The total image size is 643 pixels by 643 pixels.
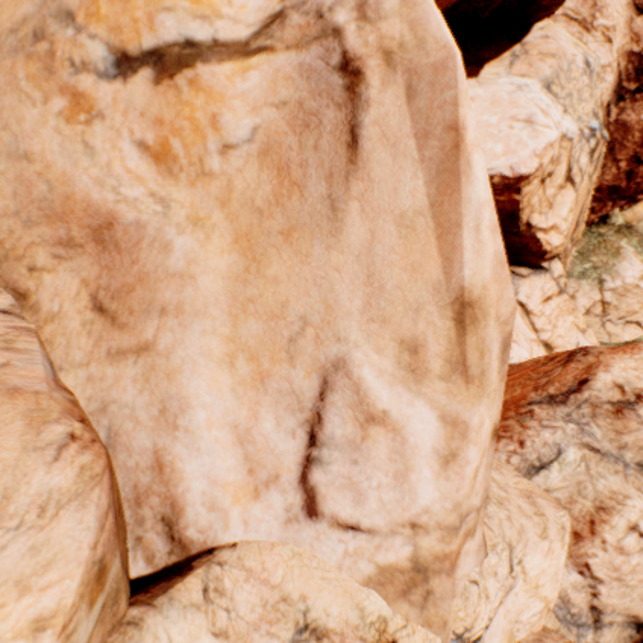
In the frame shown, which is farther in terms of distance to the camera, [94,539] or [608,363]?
[608,363]

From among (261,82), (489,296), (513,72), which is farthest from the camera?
(513,72)

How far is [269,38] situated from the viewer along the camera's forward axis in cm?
380

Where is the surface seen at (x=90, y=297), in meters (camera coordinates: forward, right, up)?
(4.27, -1.92, 0.19)

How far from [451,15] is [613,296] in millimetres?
11482

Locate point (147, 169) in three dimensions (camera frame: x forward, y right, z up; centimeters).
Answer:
(400, -135, 120)

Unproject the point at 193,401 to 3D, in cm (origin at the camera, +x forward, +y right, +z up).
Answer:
(367, -93, -59)

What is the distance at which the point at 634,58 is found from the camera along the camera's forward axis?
15.0 m

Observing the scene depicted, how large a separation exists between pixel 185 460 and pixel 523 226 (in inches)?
378

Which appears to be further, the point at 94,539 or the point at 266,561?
the point at 266,561

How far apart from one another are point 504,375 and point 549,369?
6398mm

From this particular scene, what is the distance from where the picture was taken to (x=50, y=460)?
2.91 meters

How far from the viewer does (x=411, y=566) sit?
11.0 feet

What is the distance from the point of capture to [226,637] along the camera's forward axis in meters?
3.19

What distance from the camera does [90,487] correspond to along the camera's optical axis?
9.40 feet

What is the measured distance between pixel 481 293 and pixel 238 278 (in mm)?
1732

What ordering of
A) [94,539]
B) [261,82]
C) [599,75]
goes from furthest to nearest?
[599,75]
[261,82]
[94,539]

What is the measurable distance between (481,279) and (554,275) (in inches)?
410

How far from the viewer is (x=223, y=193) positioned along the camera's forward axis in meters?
3.71

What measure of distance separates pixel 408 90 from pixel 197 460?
2.96m

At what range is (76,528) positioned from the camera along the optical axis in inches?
101

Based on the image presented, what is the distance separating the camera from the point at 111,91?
4161 mm
